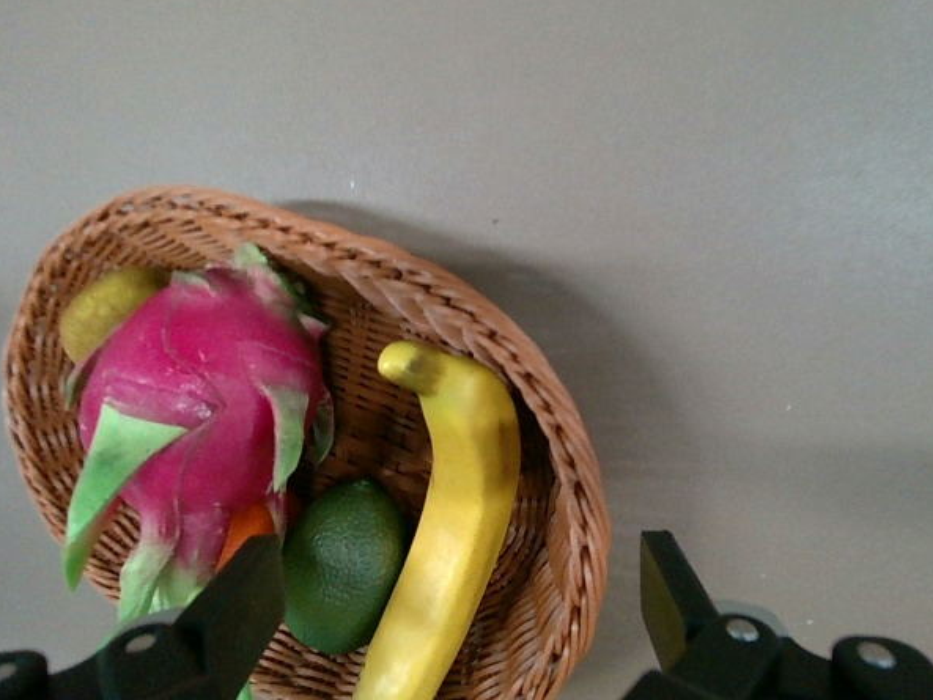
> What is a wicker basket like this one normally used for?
It is normally used for holding or carrying things such as fruit or bread.
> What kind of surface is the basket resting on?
The basket is resting on a plain, smooth grey surface.
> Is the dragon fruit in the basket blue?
No, the dragon fruit is pink with green tips.
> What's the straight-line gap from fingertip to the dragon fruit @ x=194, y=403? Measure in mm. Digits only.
153
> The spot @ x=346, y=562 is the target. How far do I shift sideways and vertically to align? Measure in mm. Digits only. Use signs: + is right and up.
[-61, -65]
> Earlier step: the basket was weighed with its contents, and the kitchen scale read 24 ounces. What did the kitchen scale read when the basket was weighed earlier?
The kitchen scale read 24 ounces.
